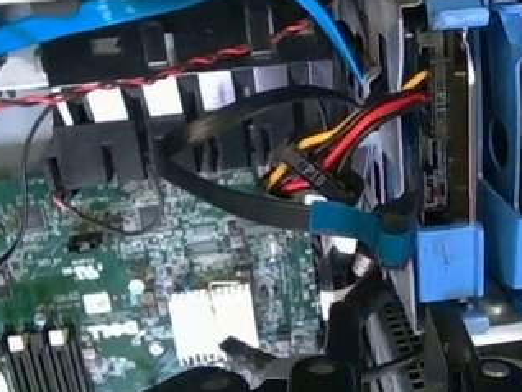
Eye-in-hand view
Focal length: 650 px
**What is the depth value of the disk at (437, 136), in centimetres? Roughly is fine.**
The camera is 19 centimetres from the disk at (437, 136).

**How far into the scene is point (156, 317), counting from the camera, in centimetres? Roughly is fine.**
Looks like 38 centimetres.

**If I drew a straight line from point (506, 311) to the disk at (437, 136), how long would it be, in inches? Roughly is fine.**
I get 3 inches.

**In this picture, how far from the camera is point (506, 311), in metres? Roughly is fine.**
Its depth is about 0.23 metres.

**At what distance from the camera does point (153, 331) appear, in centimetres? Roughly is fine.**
It's about 38 centimetres away.

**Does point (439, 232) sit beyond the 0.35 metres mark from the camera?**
No.

